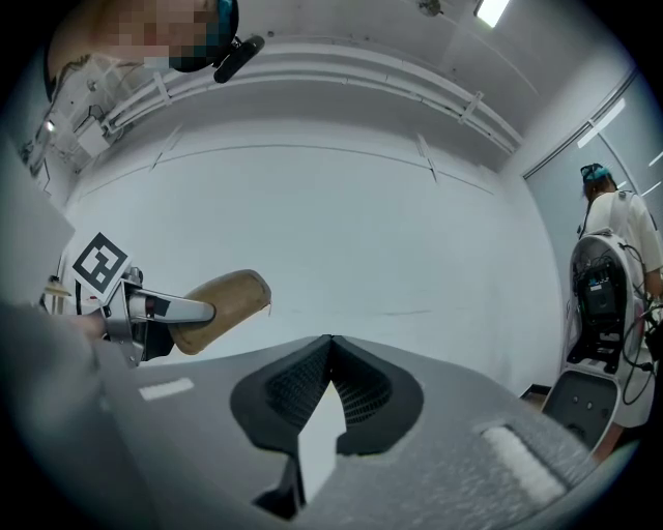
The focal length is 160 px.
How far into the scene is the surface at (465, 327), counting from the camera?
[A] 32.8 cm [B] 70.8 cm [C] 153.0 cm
[B]

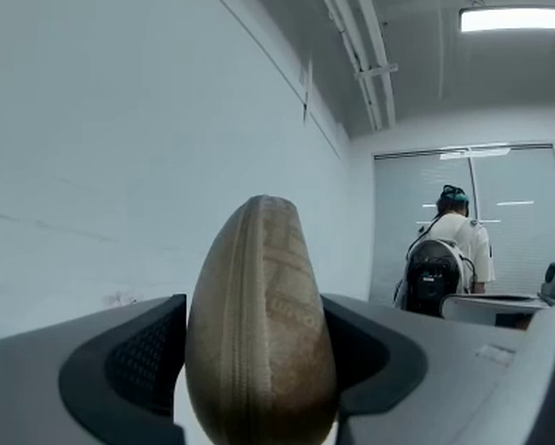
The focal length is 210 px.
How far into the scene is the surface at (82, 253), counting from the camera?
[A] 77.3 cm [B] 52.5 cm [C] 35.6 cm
[C]

